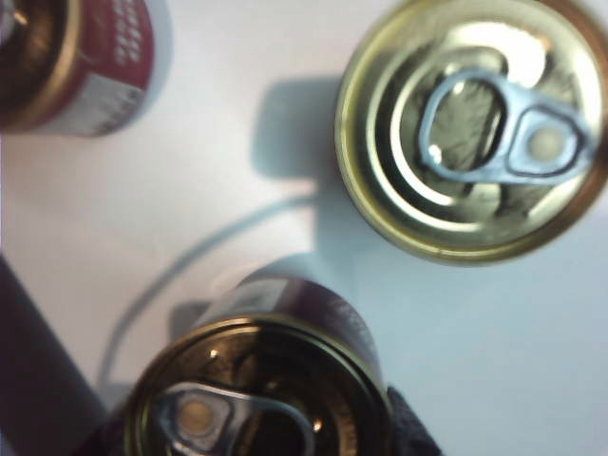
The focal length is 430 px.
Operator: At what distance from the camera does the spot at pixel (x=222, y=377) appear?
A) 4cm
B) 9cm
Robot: B)
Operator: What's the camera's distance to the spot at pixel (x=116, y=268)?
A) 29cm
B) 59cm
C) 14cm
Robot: C)
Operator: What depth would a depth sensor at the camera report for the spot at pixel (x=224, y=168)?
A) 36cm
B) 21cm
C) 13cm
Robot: C)
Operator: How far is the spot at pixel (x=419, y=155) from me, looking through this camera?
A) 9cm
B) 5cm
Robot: A)
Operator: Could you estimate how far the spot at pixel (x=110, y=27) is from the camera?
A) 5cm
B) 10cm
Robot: B)
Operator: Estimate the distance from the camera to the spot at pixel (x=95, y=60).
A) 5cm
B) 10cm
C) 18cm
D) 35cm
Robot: B)
